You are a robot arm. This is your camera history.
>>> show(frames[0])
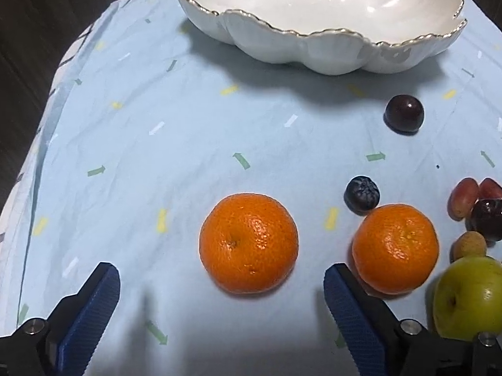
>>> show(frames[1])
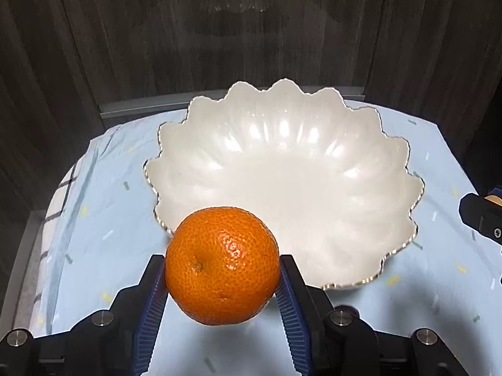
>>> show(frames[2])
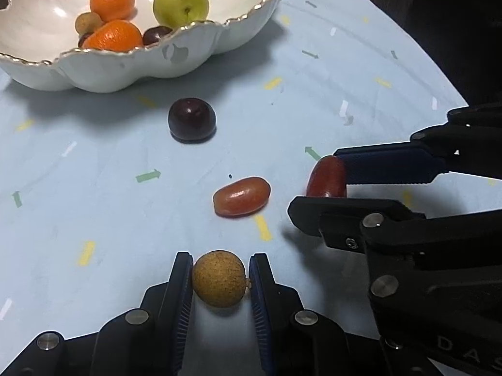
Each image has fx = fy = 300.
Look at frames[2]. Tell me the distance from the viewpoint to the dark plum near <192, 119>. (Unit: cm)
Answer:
17
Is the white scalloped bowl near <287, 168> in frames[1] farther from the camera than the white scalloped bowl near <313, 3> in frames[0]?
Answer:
Yes.
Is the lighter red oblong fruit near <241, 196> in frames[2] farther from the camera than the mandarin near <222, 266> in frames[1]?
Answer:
Yes.
